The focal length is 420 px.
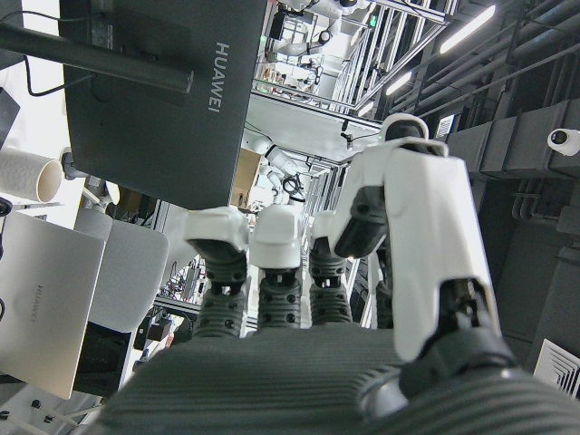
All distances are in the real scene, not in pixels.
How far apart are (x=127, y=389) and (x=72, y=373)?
811mm

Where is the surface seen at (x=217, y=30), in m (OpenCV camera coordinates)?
(-0.106, -0.275, 0.607)

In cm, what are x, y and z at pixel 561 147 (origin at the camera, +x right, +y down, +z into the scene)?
(137.9, -37.5, 213.7)

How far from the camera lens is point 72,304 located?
2.590 ft

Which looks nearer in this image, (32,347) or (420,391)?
(420,391)

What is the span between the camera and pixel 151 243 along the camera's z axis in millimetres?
1768

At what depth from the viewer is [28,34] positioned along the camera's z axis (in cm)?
56.8

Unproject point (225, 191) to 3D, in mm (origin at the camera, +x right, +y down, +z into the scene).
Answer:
(-119, -52, 757)

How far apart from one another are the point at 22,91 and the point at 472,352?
0.89 meters

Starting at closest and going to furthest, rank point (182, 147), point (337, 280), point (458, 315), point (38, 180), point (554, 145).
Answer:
point (458, 315), point (337, 280), point (182, 147), point (38, 180), point (554, 145)

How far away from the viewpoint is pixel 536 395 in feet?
0.29

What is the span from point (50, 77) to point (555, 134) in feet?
7.49

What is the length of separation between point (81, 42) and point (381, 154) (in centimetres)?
57.9

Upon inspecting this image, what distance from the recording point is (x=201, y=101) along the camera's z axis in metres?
0.67

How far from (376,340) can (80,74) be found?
707 millimetres

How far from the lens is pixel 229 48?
0.62m

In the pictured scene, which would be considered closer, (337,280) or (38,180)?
(337,280)

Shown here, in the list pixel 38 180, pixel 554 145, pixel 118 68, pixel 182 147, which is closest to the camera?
pixel 118 68

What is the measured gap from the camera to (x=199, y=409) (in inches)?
3.98

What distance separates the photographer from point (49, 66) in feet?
2.72

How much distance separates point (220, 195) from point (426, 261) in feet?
2.14

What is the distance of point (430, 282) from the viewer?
13.2 centimetres

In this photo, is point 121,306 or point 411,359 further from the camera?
point 121,306
